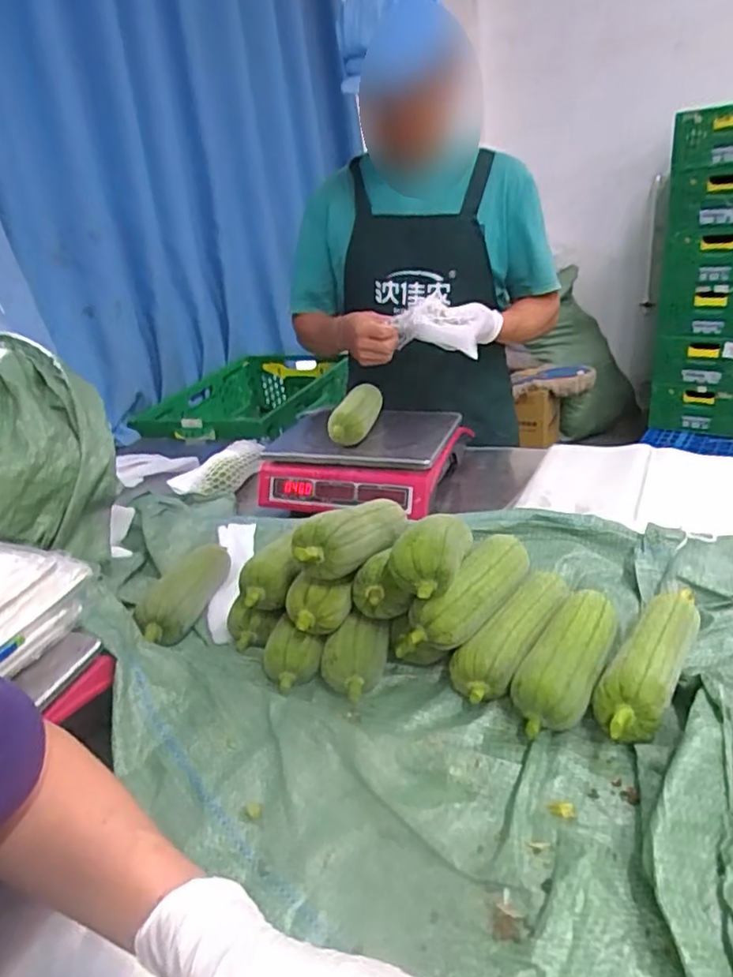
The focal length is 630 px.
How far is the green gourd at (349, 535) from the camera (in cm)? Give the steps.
Endpoints: (291, 551), (407, 522)
True span: about 12.8 cm
Apparent span = sqrt((407 - 291)^2 + (551 - 522)^2) = 120 px
Distance from the camera = focal length * true span / apparent span = 630 * 12.8 / 120 = 67.2 cm
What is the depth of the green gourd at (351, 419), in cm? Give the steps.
Endpoints: (375, 386), (335, 444)
True span: about 11.8 cm
Apparent span = sqrt((375 - 335)^2 + (444 - 386)^2) = 70 px
Distance from the camera = focal length * true span / apparent span = 630 * 11.8 / 70 = 106.2 cm
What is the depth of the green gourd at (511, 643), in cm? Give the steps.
Endpoints: (567, 583), (458, 694)
True span: about 16.5 cm
Apparent span = sqrt((567 - 458)^2 + (694 - 583)^2) = 156 px
Distance from the camera = focal length * true span / apparent span = 630 * 16.5 / 156 = 66.6 cm
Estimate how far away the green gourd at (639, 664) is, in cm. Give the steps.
Endpoints: (687, 587), (610, 739)
True span: about 16.5 cm
Apparent span = sqrt((687 - 610)^2 + (739 - 587)^2) = 170 px
Distance from the camera = focal length * true span / apparent span = 630 * 16.5 / 170 = 61.1 cm
